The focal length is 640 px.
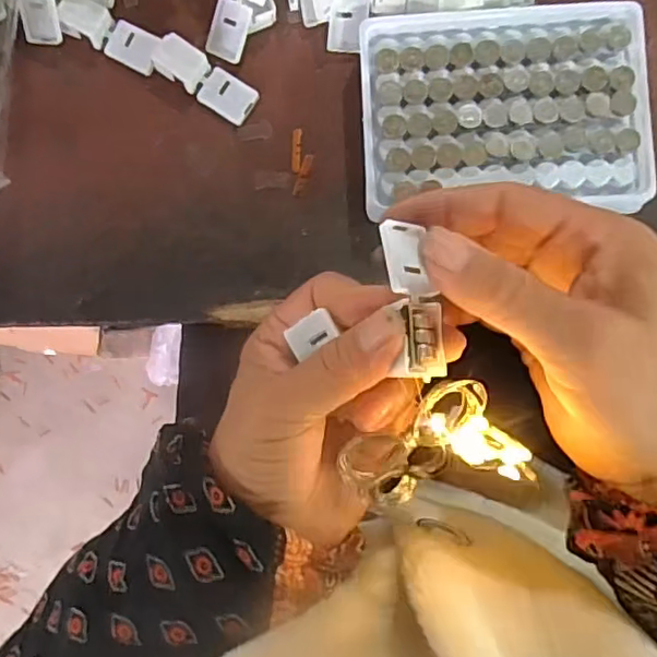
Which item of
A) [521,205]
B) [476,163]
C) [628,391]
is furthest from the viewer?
[476,163]

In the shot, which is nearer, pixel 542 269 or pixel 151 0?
pixel 542 269

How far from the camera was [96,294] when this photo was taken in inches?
12.56

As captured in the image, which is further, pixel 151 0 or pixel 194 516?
pixel 151 0

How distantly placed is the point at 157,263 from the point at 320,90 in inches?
4.76

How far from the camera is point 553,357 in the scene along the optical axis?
7.84 inches

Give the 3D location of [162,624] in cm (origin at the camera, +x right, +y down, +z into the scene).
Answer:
(-6.2, 11.0, 23.7)

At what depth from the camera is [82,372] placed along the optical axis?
3.409ft

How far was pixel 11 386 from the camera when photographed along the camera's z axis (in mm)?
1012

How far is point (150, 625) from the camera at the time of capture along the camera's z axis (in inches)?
9.44

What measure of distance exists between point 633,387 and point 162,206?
229 millimetres

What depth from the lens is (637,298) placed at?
203mm

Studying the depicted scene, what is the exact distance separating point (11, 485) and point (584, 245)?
1.073 meters

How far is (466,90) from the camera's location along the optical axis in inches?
11.70

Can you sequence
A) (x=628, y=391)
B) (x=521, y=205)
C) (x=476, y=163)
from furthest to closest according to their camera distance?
(x=476, y=163) → (x=521, y=205) → (x=628, y=391)

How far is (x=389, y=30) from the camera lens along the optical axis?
30.4 cm

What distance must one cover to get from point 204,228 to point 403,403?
0.144 meters

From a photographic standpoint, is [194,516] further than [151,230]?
No

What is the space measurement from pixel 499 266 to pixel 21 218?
0.242m

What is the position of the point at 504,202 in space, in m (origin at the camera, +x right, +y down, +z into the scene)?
(0.063, -0.045, 0.231)

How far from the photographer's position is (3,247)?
0.317m

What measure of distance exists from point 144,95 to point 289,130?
7.8cm

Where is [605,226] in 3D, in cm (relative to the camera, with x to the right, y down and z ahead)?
(9.1, -3.4, 21.5)
